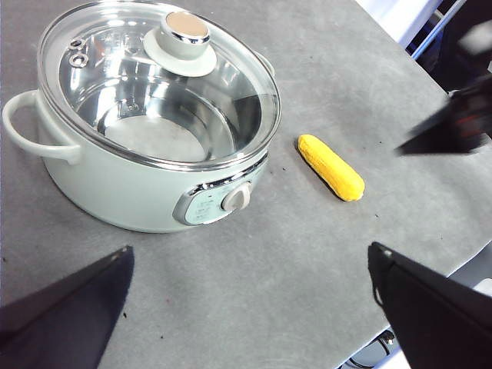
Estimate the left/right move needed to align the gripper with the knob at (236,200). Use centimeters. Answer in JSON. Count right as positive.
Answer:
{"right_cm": -1.6}
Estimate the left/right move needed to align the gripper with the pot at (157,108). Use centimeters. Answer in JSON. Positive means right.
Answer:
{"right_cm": -12.8}
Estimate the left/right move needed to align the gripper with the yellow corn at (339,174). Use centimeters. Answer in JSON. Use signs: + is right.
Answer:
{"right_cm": 13.3}
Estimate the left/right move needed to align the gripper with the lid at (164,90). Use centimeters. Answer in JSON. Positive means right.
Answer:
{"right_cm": -11.4}
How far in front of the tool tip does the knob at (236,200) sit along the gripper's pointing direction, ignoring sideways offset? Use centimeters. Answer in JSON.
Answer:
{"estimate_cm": 22.1}
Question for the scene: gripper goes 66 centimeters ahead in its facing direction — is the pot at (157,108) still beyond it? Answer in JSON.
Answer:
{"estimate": false}
